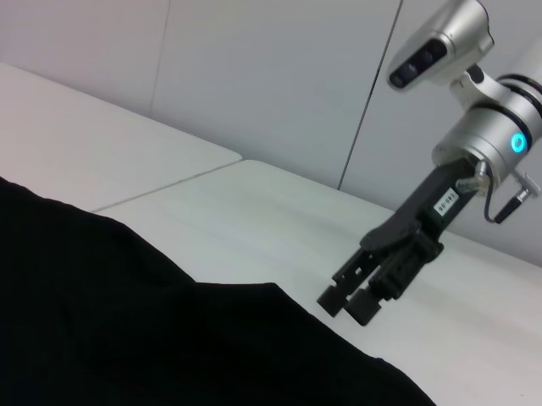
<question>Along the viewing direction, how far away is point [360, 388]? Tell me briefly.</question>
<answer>Point [360, 388] appears at a camera distance of 36.8cm.</answer>
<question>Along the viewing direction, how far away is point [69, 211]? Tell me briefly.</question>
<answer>Point [69, 211] appears at a camera distance of 51.5cm.</answer>
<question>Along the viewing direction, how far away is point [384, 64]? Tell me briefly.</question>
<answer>Point [384, 64] appears at a camera distance of 79.9cm.</answer>
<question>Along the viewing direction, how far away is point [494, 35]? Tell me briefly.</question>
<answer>Point [494, 35] appears at a camera distance of 74.1cm.</answer>
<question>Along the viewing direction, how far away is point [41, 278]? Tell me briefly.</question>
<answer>Point [41, 278] appears at a camera distance of 40.7cm.</answer>
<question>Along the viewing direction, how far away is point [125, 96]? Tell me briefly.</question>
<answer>Point [125, 96] appears at a camera distance of 97.3cm.</answer>
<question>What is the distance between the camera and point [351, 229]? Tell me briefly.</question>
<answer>The camera is separated from point [351, 229] by 70.2cm.</answer>
